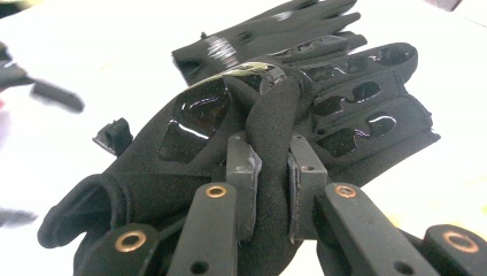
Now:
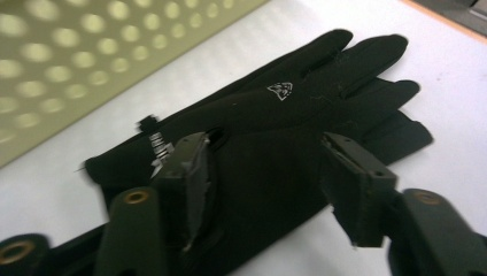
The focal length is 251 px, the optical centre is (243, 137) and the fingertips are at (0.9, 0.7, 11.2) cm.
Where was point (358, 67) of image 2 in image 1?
[330, 4]
